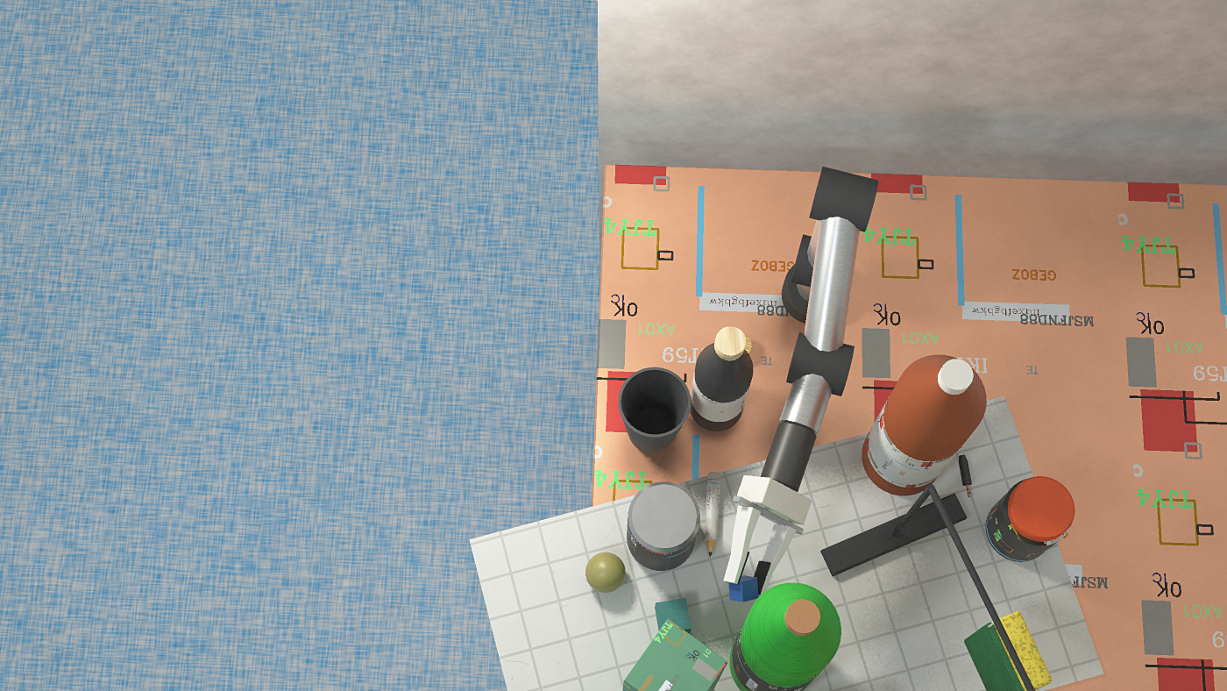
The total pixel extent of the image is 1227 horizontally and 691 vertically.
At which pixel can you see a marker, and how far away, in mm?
(712, 510), 1860 mm

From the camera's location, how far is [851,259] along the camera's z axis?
1.725 m

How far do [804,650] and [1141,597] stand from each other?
19.19 inches

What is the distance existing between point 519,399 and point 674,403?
0.943 metres

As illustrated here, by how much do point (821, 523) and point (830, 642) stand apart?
0.301 meters

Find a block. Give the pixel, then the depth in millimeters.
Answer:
(673,613), 1807 millimeters

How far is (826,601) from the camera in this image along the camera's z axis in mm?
1599

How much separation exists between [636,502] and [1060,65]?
66.6 centimetres

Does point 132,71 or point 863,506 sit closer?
point 863,506

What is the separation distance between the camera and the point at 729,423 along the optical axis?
188.5cm

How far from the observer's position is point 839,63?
189.2 centimetres

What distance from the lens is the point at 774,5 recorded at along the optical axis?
5.826ft

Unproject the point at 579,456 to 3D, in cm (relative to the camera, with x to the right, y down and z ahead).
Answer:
(-5.4, 17.7, 275.3)

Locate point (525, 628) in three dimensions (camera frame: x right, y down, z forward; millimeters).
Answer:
(-93, 300, 1834)

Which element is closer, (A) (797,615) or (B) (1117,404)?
(A) (797,615)

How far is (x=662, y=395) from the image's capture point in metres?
1.869

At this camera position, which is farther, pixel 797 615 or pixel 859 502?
pixel 859 502

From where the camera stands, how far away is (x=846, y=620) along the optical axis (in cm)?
183.8

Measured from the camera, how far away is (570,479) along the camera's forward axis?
8.995 ft
